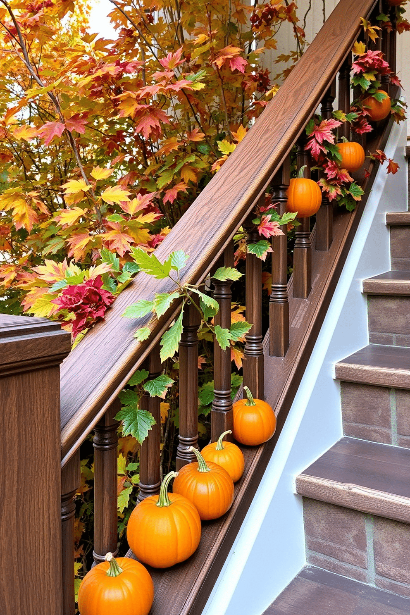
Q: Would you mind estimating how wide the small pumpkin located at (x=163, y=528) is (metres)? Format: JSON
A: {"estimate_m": 0.14}
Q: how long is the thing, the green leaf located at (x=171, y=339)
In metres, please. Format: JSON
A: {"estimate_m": 0.10}
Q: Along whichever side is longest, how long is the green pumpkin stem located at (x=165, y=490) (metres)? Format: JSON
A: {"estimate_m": 0.07}
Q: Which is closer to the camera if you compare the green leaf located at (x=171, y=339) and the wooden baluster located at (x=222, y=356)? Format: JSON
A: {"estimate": "green leaf"}
